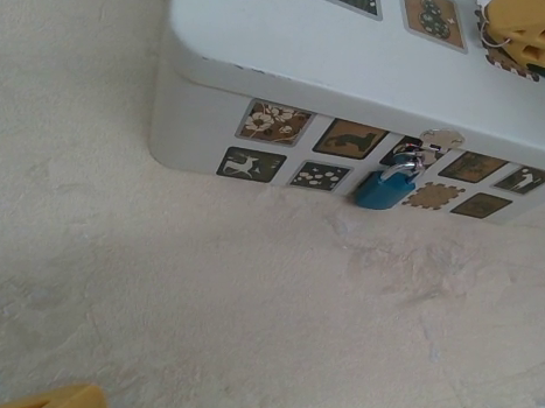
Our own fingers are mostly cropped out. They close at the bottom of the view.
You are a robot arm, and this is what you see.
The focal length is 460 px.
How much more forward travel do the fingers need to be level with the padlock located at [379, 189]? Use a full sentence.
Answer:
In the gripper's forward direction, the gap from the tips to the padlock located at [379, 189] measures 15.8 centimeters.
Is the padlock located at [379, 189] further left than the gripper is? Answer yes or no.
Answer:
No.
